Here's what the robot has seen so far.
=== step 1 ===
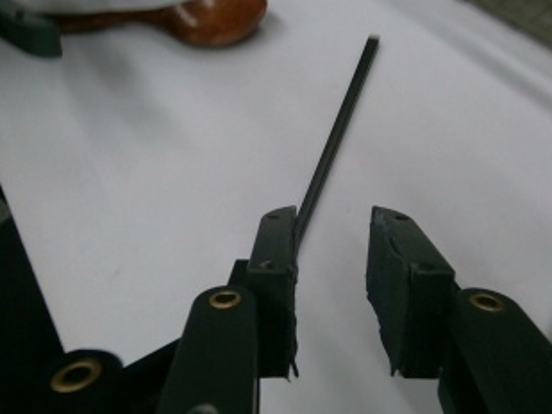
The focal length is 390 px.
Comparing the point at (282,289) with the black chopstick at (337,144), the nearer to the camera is the point at (282,289).
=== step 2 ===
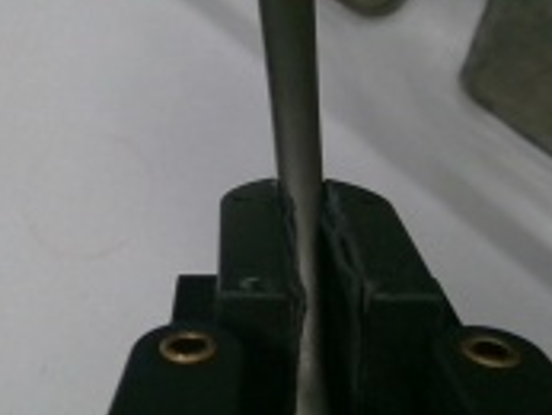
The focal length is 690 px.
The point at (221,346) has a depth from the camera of 7.0 centimetres.
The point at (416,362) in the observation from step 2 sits 7.7 centimetres from the camera.
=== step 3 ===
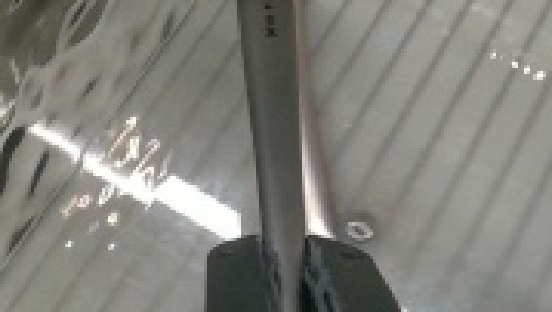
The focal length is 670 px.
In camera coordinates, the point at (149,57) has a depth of 18.6 centimetres.
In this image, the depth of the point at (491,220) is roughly 17.9 centimetres.
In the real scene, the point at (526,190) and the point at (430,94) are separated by 3.6 centimetres, point to point.
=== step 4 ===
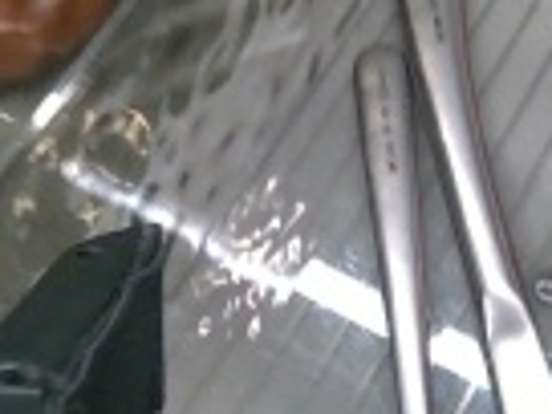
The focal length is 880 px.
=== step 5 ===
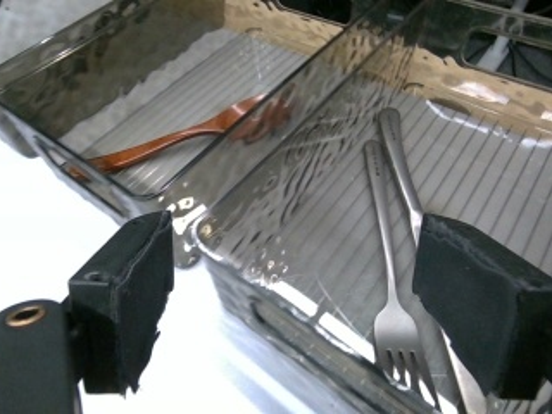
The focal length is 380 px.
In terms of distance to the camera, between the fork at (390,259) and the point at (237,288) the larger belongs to the fork at (390,259).
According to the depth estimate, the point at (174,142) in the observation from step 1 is 20.5 centimetres from the camera.
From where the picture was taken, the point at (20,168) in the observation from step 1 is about 21.4 centimetres away.
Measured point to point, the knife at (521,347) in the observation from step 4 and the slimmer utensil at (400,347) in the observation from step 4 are 2.5 centimetres apart.
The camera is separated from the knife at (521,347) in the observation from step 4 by 18.0 centimetres.
